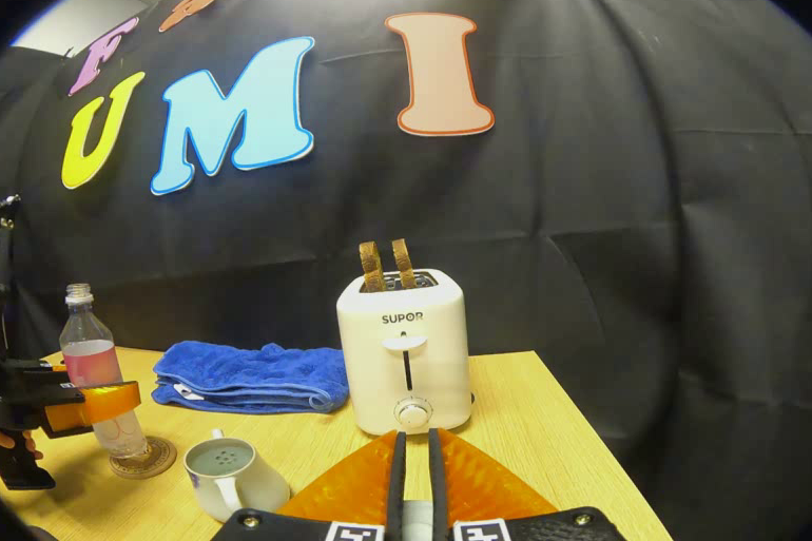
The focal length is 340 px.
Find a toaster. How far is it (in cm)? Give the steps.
Location: (404, 323)
Edges: (344, 358), (466, 346)
Size in pixels = √((466 - 344)² + (358 - 346)²) = 123 px
Actual size ≈ 11.6 cm
Depth = focal length · actual size / size in pixels = 340 · 11.6 / 123 = 32.1 cm
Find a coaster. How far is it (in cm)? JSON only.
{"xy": [165, 449], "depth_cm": 25.6}
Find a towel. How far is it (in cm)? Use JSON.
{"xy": [216, 378], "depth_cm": 41.1}
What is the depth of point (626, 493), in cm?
17.6
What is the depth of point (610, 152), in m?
0.427
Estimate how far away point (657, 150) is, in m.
0.371
